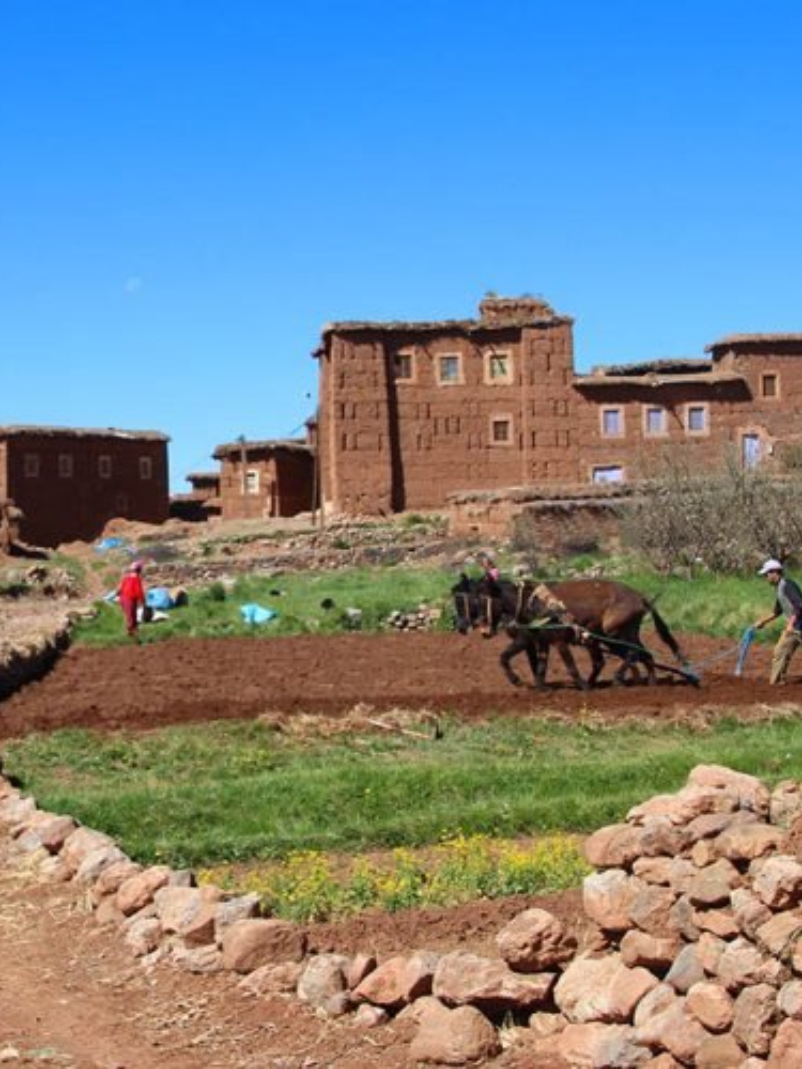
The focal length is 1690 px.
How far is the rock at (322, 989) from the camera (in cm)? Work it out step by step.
Edge pixels: (322, 953), (322, 1015)
Real size ~ 31.0 cm
Apparent size = 1015 - 953 = 62 px
Depth = focal length * real size / apparent size = 1690 * 31.0 / 62 = 845.0 cm
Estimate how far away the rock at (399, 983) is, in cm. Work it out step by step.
Edge pixels: (352, 995), (436, 958)
Real size ~ 44.0 cm
Apparent size = sqrt((436 - 352)**2 + (995 - 958)**2) = 92 px
Depth = focal length * real size / apparent size = 1690 * 44.0 / 92 = 808.3 cm
